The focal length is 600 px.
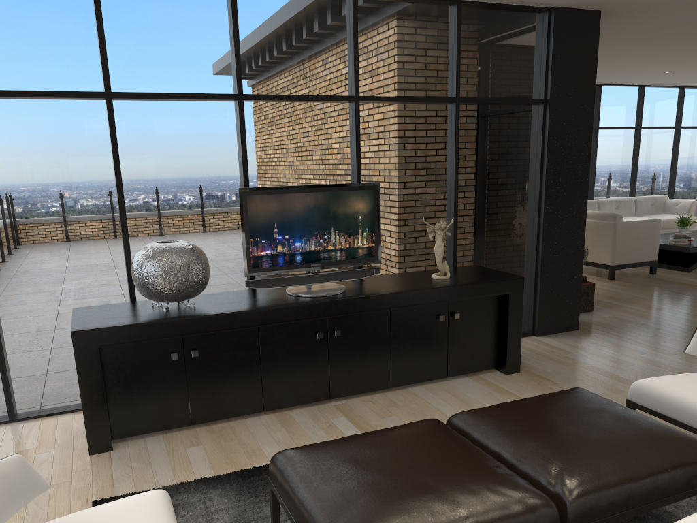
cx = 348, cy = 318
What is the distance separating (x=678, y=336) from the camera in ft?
17.6

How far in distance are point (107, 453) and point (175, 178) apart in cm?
183

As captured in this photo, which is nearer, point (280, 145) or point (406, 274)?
point (280, 145)

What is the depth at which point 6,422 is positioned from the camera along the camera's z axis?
3912mm

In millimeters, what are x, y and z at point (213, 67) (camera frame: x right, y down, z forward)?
(-894, -1663, 3977)

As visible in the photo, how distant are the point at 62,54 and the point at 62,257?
1231 mm

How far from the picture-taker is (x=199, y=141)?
4.05m

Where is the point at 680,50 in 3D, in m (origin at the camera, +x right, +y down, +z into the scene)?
(3.88, -3.13, 7.02)

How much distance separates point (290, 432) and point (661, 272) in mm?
6705

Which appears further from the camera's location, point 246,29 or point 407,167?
point 407,167

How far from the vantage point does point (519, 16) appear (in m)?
4.78

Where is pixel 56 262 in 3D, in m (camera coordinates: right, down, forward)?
(-1.88, -0.36, 3.87)

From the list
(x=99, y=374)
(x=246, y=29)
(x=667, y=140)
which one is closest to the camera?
(x=99, y=374)

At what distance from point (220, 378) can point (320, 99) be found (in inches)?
81.7

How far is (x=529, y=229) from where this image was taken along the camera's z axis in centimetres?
528

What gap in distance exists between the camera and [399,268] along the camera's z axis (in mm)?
4863

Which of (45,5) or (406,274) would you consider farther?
(406,274)

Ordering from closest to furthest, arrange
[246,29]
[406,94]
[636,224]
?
[246,29], [406,94], [636,224]

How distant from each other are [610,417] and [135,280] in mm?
2679

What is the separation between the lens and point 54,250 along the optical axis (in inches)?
151

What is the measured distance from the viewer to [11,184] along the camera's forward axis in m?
3.68

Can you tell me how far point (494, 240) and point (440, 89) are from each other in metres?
1.33

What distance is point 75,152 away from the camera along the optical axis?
3773 millimetres
